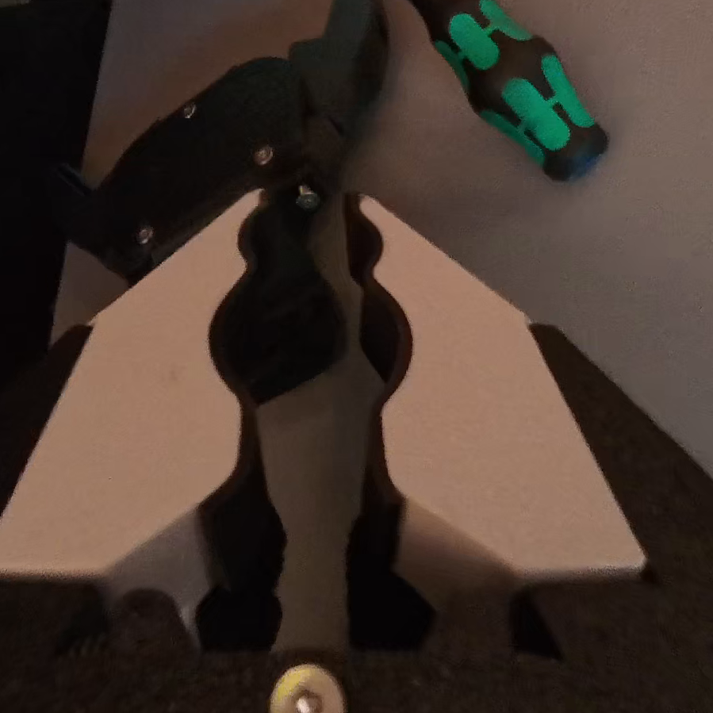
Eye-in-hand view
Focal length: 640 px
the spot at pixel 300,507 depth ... 0.16 m
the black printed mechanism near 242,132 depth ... 0.16 m
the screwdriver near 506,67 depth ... 0.13 m
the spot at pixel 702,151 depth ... 0.14 m
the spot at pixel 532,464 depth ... 0.08 m
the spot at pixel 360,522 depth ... 0.16 m
